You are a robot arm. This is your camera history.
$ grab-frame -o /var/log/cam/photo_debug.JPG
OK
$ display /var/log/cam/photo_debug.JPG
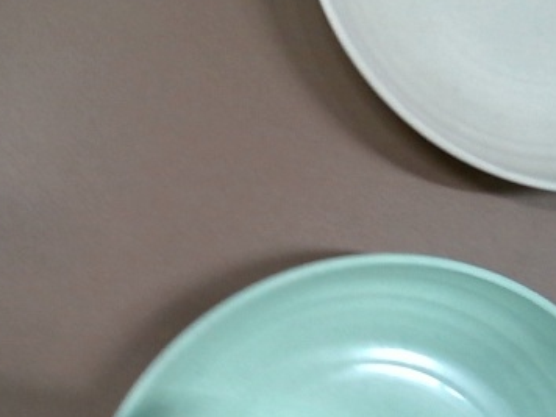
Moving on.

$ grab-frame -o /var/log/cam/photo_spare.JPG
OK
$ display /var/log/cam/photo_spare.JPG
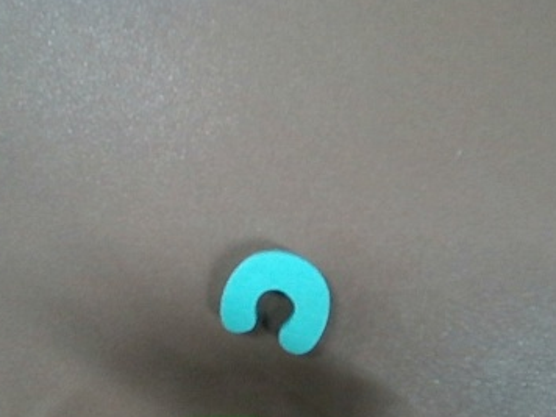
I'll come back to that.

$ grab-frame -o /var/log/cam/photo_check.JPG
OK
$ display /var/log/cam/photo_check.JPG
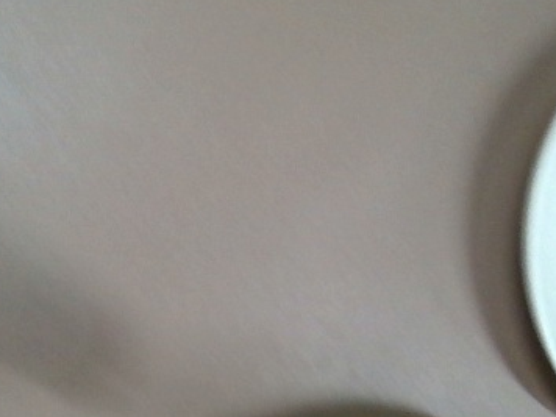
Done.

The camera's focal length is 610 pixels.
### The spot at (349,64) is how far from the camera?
about 25.0cm

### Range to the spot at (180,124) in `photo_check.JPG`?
about 23.3cm

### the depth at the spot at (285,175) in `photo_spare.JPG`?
about 14.6cm

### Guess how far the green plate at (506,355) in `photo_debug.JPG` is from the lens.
about 21.4cm

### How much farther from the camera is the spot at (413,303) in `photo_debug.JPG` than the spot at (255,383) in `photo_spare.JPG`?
6.3cm

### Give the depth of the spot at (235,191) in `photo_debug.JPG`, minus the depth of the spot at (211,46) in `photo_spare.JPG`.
7.2cm

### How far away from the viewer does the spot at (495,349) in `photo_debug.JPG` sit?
about 21.4cm

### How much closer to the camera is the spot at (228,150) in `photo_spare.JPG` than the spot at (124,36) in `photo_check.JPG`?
8.5cm

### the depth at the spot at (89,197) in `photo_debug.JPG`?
about 20.8cm

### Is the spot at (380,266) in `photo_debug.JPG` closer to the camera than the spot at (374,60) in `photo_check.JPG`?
yes

